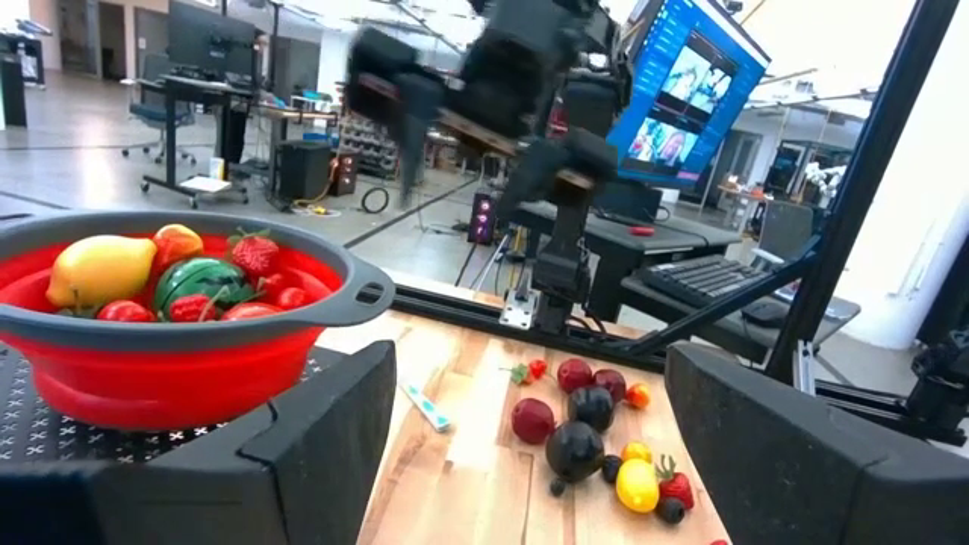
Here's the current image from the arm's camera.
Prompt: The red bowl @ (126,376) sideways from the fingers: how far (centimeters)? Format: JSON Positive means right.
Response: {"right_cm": -16.9}

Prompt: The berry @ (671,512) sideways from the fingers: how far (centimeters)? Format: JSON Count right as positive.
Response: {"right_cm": 16.2}

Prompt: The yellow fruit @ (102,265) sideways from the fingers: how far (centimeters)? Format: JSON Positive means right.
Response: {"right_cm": -23.8}

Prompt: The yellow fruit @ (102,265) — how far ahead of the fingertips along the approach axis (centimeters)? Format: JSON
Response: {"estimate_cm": 17.2}

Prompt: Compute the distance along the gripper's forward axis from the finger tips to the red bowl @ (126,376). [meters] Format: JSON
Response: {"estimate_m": 0.087}

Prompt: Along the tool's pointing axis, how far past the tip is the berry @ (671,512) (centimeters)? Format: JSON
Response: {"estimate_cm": 26.1}

